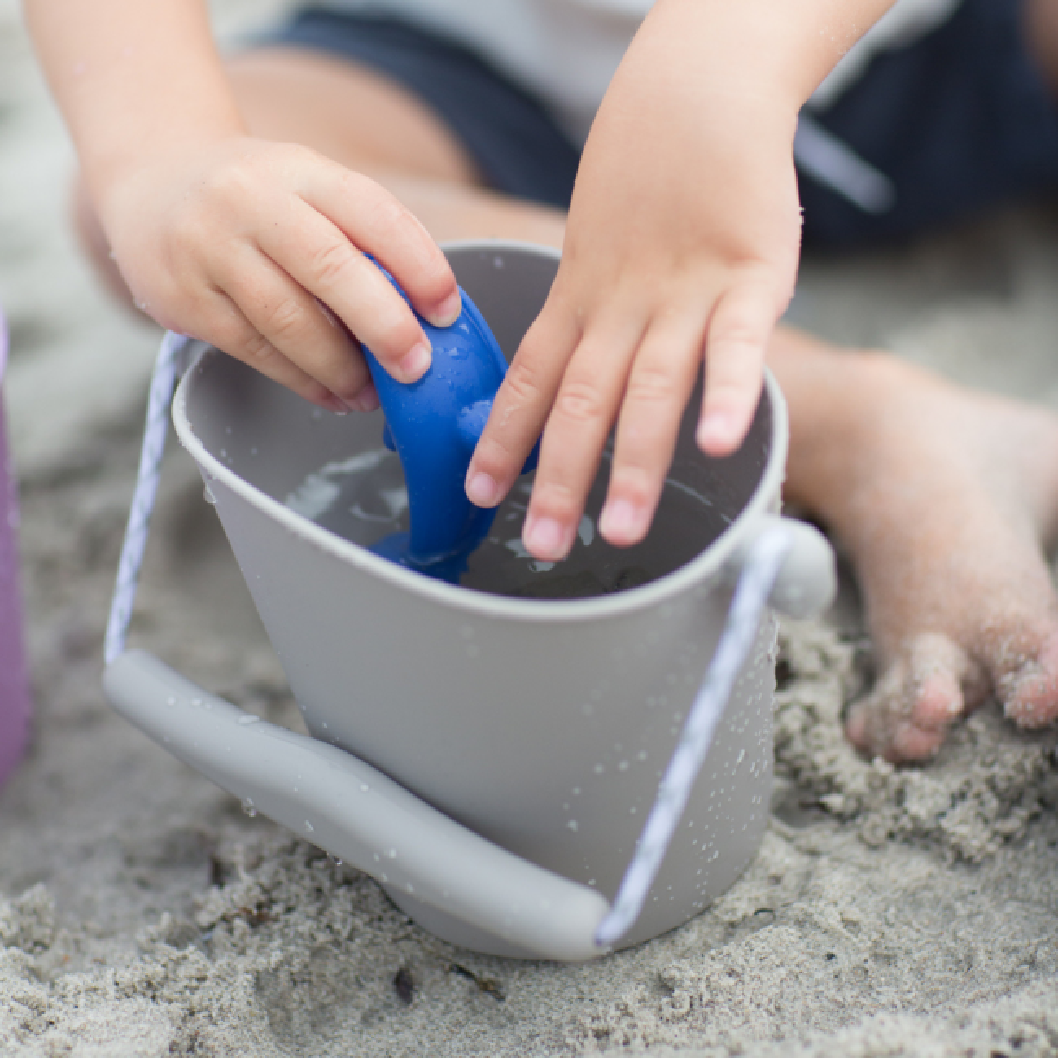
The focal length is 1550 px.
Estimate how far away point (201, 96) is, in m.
0.484
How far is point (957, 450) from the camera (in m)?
0.576
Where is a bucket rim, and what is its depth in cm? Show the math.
Position in the image: (482, 598)
Endpoints: (196, 461), (749, 539)
Span in pixels = √((749 − 196)² + (539 − 461)²) = 558 px
Real span ≈ 13.2 cm
Depth = focal length × real span ÷ span in pixels = 1550 × 13.2 ÷ 558 = 36.7 cm
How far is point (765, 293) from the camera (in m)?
0.387
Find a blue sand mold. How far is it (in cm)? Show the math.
Position in the image: (441, 441)
Endpoints: (432, 575), (461, 288)
Span in pixels = √((461 − 432)² + (575 − 288)²) = 288 px
Real span ≈ 8.1 cm
Depth = focal length × real span ÷ span in pixels = 1550 × 8.1 ÷ 288 = 43.6 cm
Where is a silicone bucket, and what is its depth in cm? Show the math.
Position in the image: (485, 677)
Endpoints: (183, 443), (764, 814)
Span in pixels = √((764 − 183)² + (814 − 443)²) = 689 px
Real span ≈ 18.0 cm
Depth = focal length × real span ÷ span in pixels = 1550 × 18.0 ÷ 689 = 40.5 cm
